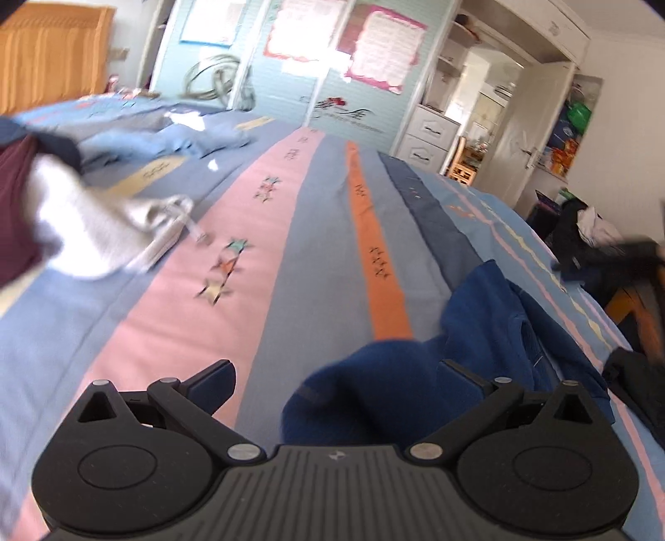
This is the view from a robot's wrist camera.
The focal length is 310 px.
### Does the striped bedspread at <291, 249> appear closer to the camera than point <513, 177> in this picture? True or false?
true

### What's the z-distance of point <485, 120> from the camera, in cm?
about 432.2 centimetres

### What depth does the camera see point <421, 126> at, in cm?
about 207.2 centimetres

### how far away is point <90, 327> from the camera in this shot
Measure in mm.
about 199 millimetres

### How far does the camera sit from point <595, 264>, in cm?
about 111.7 centimetres

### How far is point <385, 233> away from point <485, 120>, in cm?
about 528.3 centimetres

